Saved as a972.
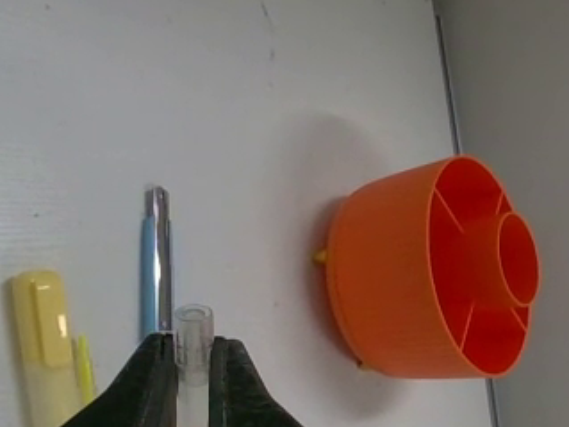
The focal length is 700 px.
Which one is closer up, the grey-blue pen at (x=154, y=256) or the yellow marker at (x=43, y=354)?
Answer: the yellow marker
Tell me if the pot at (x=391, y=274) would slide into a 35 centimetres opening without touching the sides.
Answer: yes
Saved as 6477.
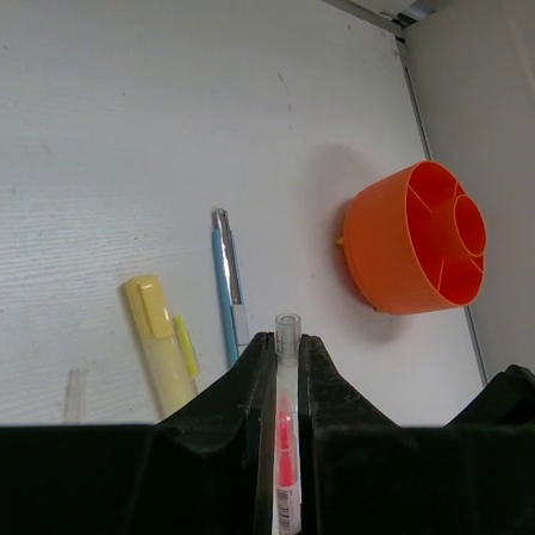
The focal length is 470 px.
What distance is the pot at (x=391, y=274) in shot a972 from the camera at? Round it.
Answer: approximately 43 centimetres
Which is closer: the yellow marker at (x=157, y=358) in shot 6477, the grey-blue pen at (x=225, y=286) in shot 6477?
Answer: the yellow marker
